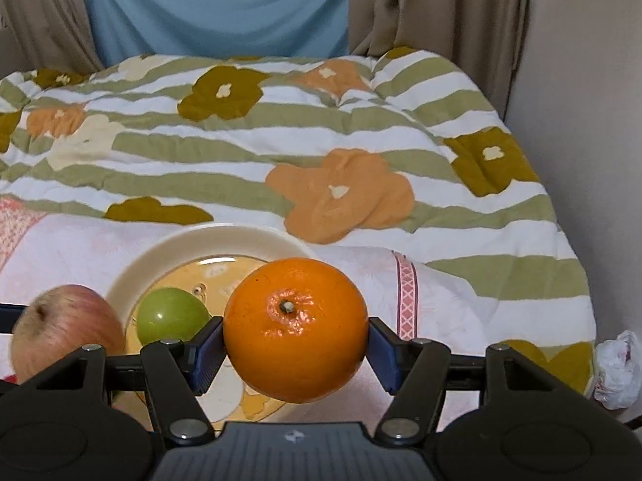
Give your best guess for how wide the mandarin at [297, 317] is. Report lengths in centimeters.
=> That'd be about 5.2 cm.
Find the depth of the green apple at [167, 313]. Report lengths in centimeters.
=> Somewhere near 23.7 cm.
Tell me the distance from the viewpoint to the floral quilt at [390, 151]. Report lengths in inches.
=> About 27.5 in.
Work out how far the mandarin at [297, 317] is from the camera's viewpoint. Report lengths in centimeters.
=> Estimated at 11.7 cm.
